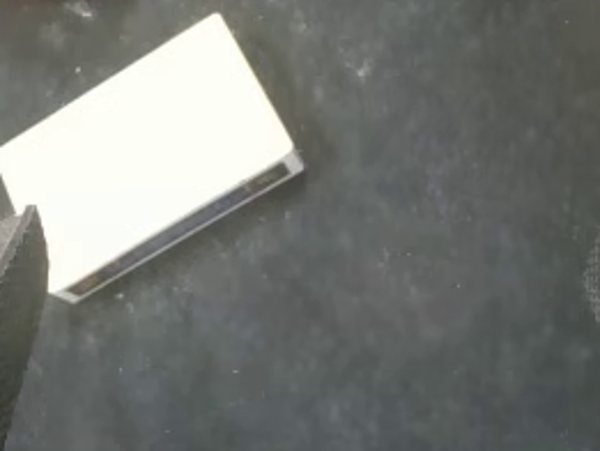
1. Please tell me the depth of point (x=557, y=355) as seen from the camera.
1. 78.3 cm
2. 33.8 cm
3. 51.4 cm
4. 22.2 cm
4.
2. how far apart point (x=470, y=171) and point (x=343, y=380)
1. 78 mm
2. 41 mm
1.
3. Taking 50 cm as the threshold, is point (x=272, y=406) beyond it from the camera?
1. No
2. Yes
1.
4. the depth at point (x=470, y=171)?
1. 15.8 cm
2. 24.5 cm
2.
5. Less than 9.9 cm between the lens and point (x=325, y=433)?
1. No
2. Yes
1.
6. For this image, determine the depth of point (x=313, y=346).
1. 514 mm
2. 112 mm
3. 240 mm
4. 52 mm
3.
